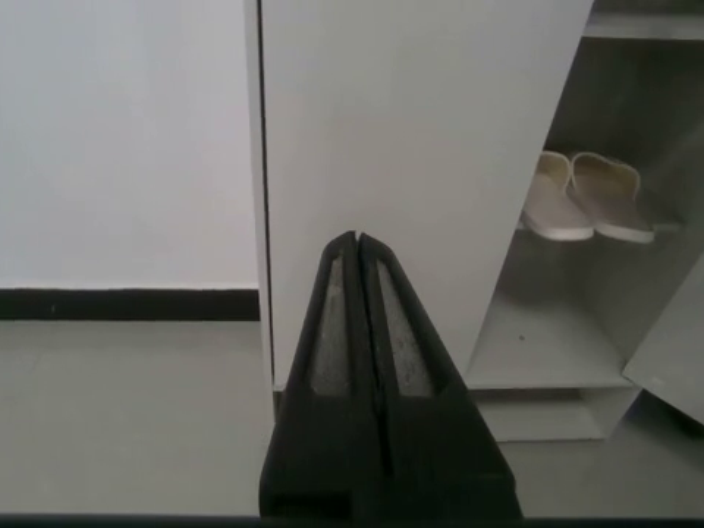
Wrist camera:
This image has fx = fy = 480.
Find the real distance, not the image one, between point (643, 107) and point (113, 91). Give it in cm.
about 64.0 cm
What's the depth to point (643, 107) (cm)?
about 60.4 cm
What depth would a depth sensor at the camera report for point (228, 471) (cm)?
about 60.9 cm
